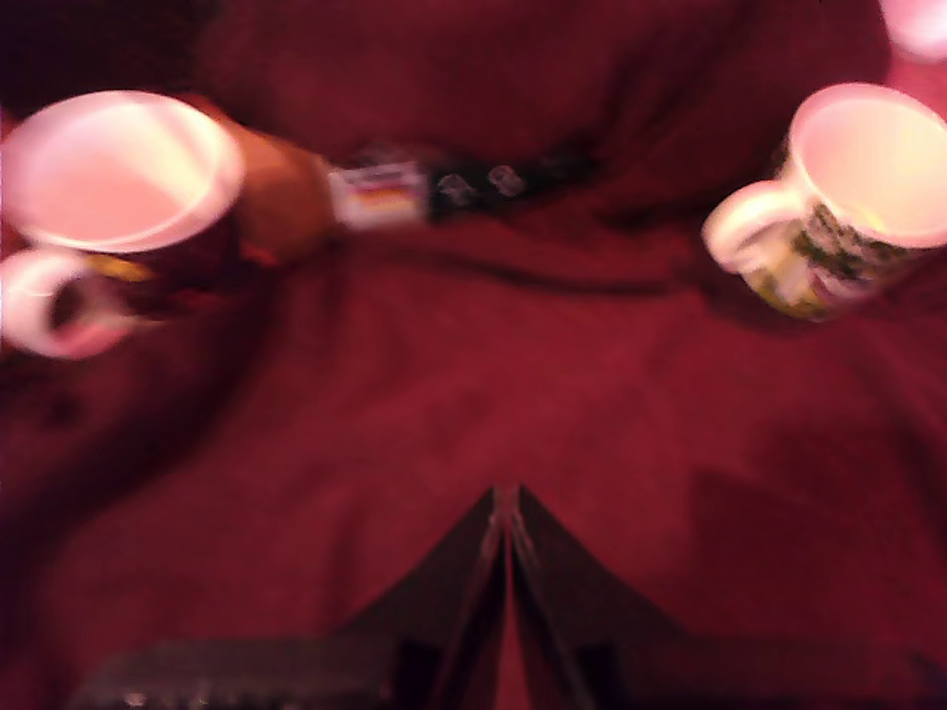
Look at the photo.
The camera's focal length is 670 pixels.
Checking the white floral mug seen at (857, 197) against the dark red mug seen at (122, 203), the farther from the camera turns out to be the white floral mug.
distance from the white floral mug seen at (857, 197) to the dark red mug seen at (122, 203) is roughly 0.333 meters
